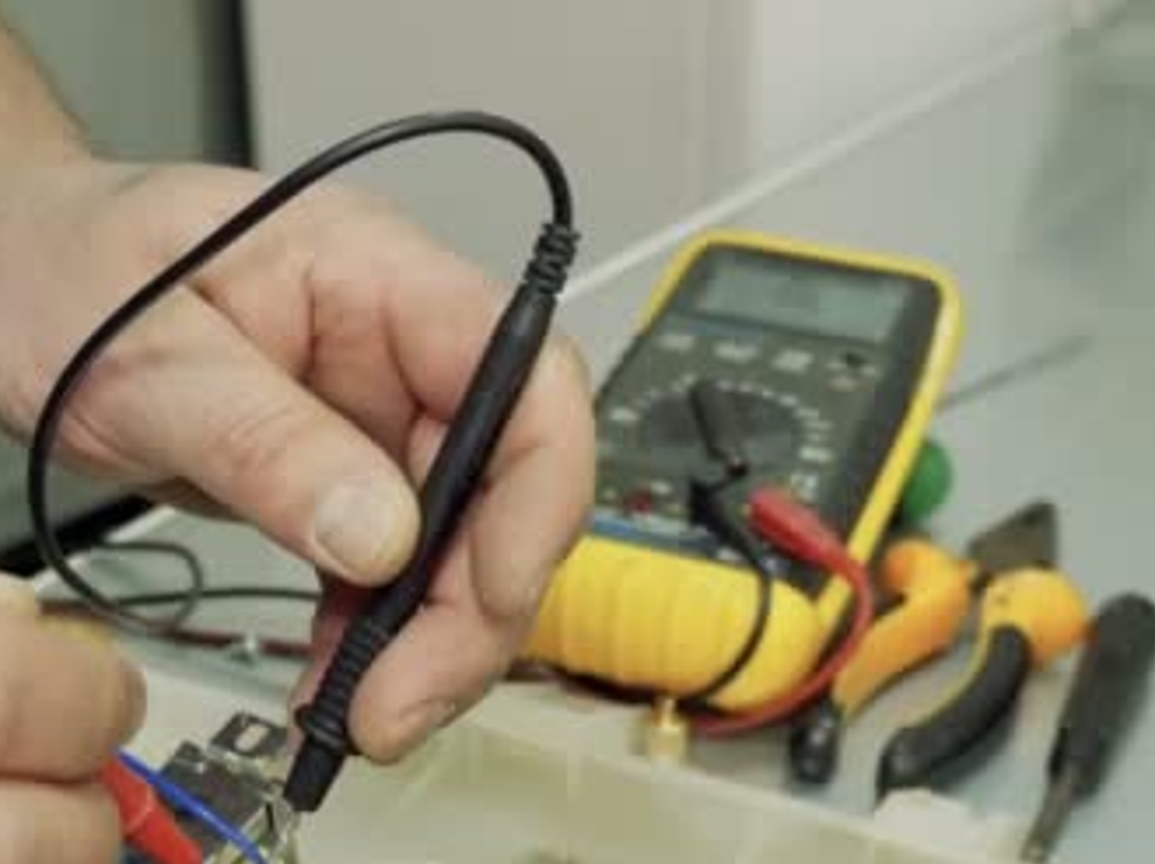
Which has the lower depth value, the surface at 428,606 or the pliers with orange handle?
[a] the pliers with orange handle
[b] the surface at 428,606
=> [b]
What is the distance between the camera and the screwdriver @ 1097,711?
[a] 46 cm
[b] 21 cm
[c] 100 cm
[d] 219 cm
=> [c]
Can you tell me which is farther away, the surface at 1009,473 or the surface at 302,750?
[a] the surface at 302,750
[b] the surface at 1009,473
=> [b]
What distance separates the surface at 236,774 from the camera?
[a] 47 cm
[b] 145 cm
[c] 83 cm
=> [c]
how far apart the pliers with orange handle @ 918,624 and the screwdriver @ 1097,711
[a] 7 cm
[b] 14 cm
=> [a]
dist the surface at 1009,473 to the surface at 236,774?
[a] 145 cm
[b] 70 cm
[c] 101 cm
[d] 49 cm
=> [d]
